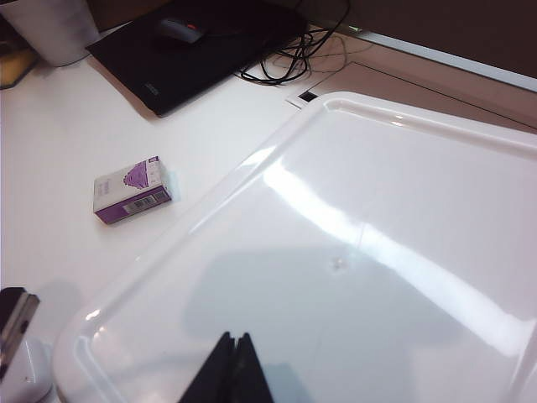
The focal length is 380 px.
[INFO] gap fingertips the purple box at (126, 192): 335 mm
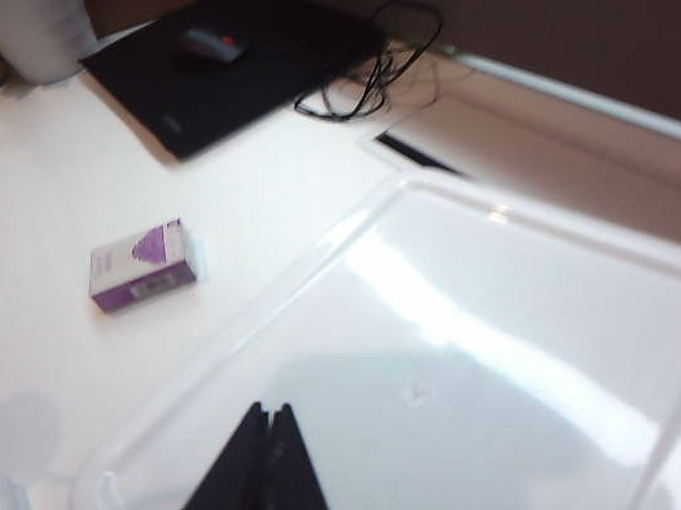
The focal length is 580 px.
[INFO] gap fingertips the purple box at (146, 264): 366 mm
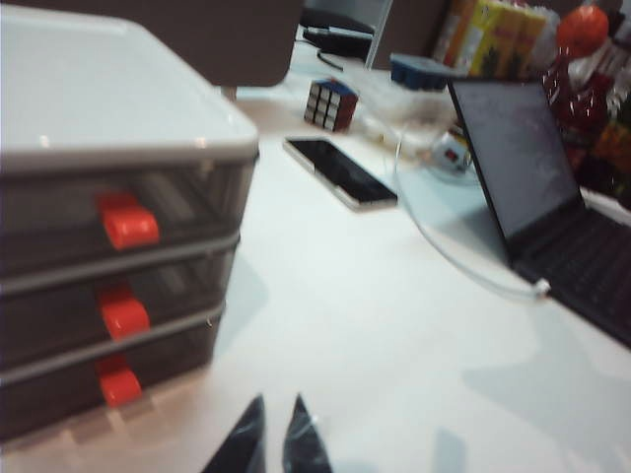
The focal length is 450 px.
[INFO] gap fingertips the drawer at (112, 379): 174 mm
